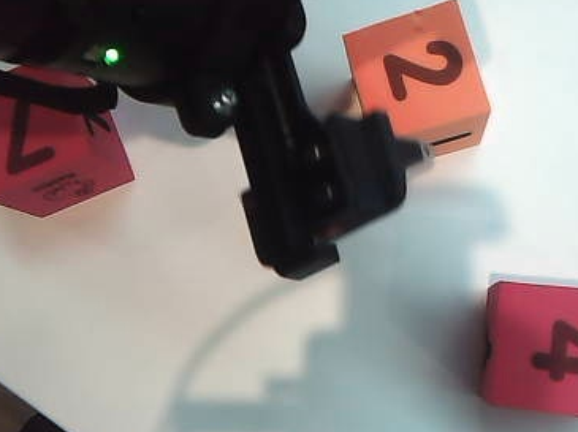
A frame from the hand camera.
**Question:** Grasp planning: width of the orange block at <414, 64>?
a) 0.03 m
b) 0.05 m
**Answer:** b) 0.05 m

